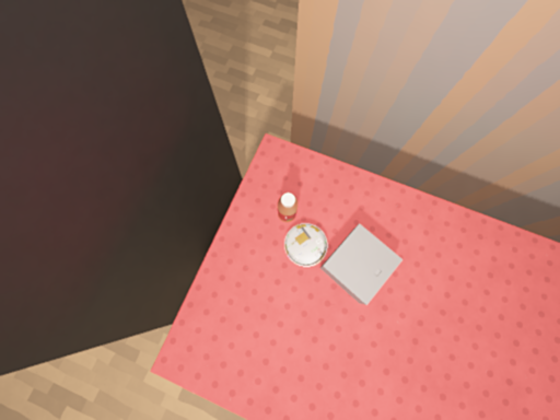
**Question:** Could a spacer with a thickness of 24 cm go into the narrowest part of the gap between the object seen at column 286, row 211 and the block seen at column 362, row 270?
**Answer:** no

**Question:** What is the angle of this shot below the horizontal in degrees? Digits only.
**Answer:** 74

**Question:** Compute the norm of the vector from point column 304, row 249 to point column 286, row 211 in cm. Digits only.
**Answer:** 13

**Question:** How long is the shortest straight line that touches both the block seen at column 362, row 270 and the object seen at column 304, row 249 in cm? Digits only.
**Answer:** 1

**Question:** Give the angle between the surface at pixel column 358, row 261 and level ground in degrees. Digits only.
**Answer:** 0

